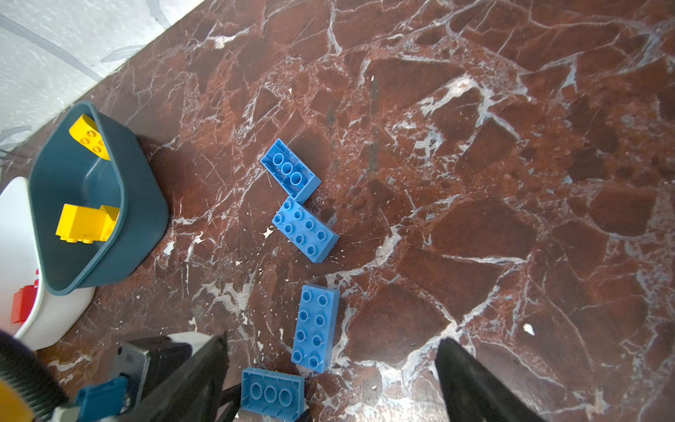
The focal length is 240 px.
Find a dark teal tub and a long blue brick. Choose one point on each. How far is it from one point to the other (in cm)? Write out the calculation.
Dark teal tub: pixel (74, 178), depth ≈ 39.7 cm
Long blue brick: pixel (282, 163), depth ≈ 25.1 cm
Offset in the image plane ≈ 37.7 cm
Depth offset = 39.7 - 25.1 = 14.6 cm
Distance = sqrt(offset in the image plane^2 + depth offset^2) = sqrt(37.7^2 + 14.6^2) = 40.4 cm
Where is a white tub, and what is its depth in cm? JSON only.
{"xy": [57, 311], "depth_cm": 31.6}
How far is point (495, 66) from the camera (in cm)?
21.4
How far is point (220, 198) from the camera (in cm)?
30.3
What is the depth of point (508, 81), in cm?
20.8
